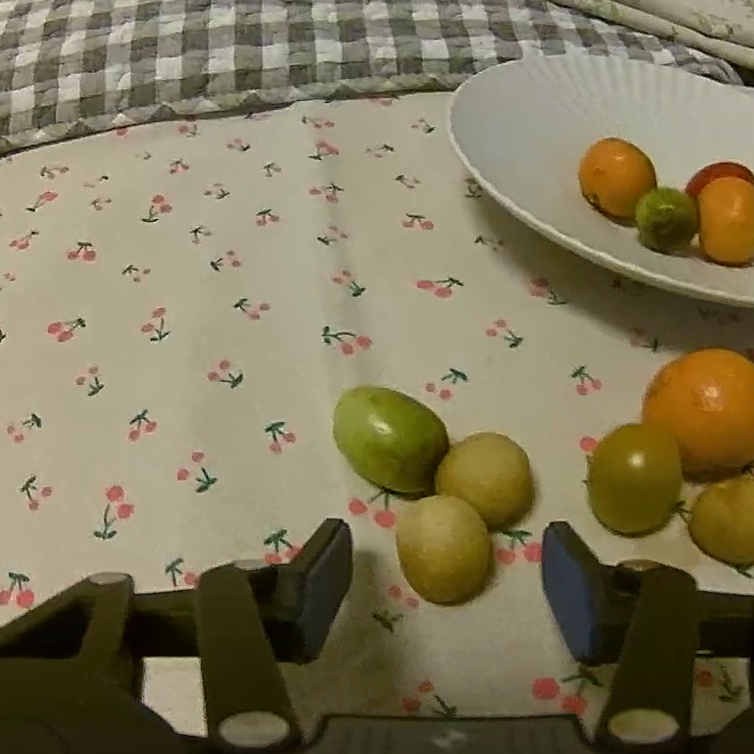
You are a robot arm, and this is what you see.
1. Which object, the green oval fruit at pixel (391, 438) or the white ribbed plate at pixel (519, 130), has more distance to the camera? Tell me briefly.
It's the white ribbed plate.
2. How wide is the green oval fruit at pixel (391, 438) from the gripper's point of view in cm? A rough figure will do. Tell me briefly.
Looks like 3 cm.
3. Let's figure out how wide the green tomato at pixel (635, 478) is. [cm] A rough figure will do. Tell me briefly.
3 cm or so.
4. Calculate the distance from the green tomato at pixel (635, 478) to the cherry-print cloth at pixel (13, 334). [cm] A rough figure will do. Tell me briefly.
I'd say 24 cm.
5. Looking at this photo, is the grey checked blanket at pixel (146, 14) or the green tomato at pixel (635, 478) farther from where the picture was taken? Tell me briefly.
It would be the grey checked blanket.
